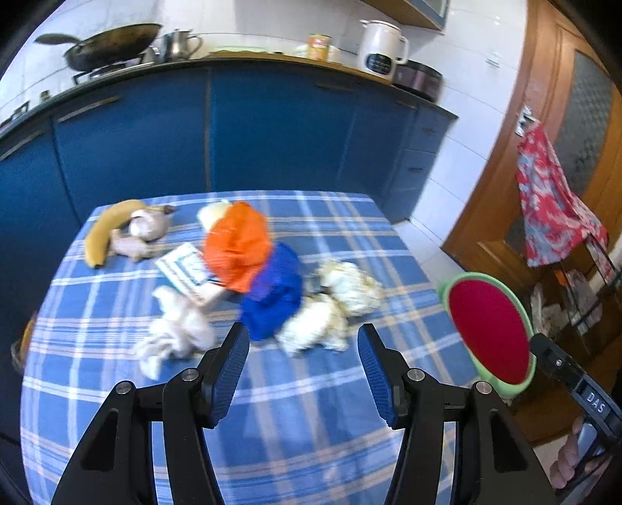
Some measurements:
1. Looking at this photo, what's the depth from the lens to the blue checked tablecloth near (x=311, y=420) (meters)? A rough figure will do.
I'd say 0.17 meters.
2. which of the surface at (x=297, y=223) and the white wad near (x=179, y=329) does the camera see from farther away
The surface at (x=297, y=223) lies farther out.
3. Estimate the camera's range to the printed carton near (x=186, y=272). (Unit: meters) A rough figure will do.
Its depth is about 0.24 meters.
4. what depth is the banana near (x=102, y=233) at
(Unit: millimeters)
Close to 246 millimeters.
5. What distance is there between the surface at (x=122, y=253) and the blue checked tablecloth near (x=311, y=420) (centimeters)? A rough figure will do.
Somewhere around 30 centimeters.
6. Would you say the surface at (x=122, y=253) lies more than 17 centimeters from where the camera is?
Yes
